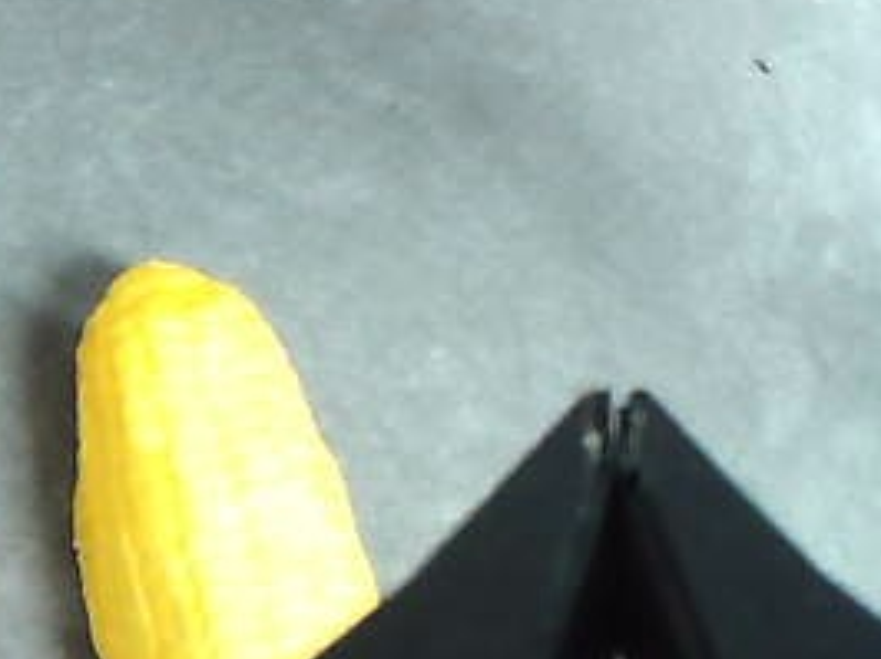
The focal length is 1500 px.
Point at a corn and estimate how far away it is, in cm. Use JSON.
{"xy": [216, 541], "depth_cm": 22.6}
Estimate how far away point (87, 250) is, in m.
0.269
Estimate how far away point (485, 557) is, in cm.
9.8
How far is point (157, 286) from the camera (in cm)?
24.9
